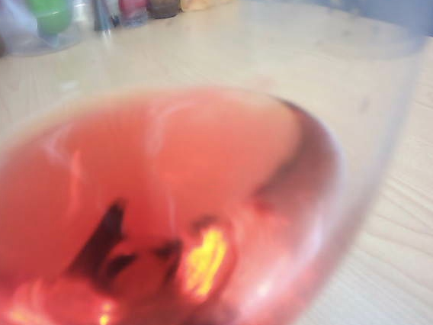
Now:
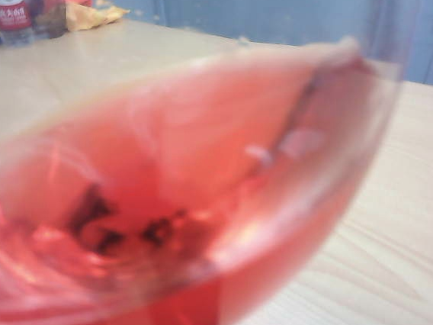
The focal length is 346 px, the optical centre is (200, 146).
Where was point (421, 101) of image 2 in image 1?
out of view
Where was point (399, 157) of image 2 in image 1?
out of view
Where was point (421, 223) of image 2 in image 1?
out of view
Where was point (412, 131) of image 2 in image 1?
out of view
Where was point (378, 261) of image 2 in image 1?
out of view
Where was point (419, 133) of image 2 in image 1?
out of view
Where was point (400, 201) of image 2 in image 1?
out of view
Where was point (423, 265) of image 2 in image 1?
out of view
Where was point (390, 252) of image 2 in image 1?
out of view
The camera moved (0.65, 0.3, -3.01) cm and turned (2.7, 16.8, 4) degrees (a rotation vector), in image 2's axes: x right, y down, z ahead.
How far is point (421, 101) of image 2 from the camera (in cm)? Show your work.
Same point in image 1: out of view, so can't triangulate
Estimated depth: about 46.4 cm
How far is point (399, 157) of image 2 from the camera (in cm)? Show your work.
Same point in image 1: out of view, so can't triangulate
Estimated depth: about 34.3 cm
